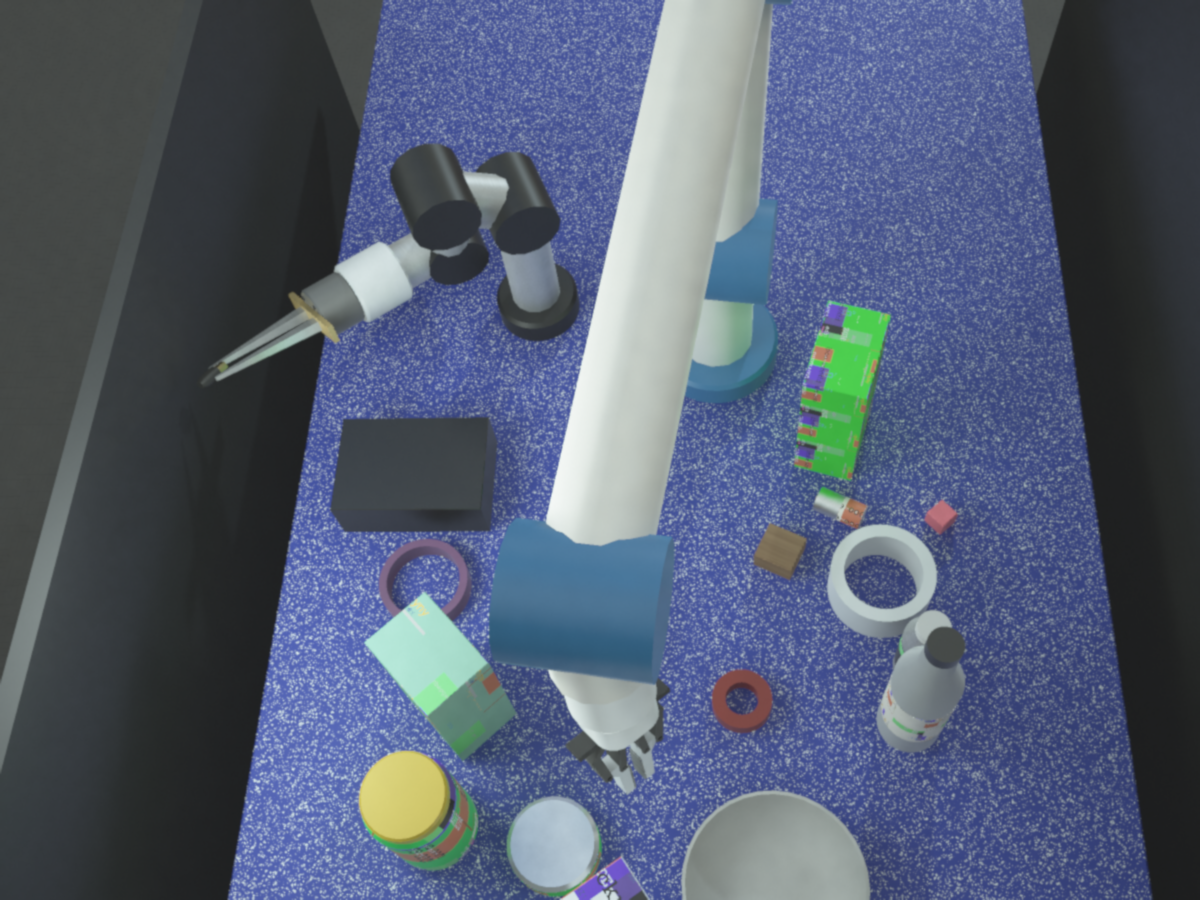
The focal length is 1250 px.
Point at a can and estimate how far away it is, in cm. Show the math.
Location: (554, 846)
Endpoints: (515, 872), (592, 818)
Size in the image = sqrt((592 - 515)**2 + (872 - 818)**2) = 94 px
Actual size ~ 8.4 cm
Depth = focal length * actual size / size in the image = 1250 * 8.4 / 94 = 111.7 cm
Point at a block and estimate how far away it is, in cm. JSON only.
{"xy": [941, 517], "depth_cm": 126.7}
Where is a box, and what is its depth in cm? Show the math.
Location: (840, 389)
Endpoints: (803, 382), (872, 398)
Size in the image = sqrt((872 - 803)**2 + (398 - 382)**2) = 71 px
Actual size ~ 6.5 cm
Depth = focal length * actual size / size in the image = 1250 * 6.5 / 71 = 114.4 cm
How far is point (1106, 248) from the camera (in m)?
1.485
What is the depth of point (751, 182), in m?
1.152
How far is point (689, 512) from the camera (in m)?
1.318
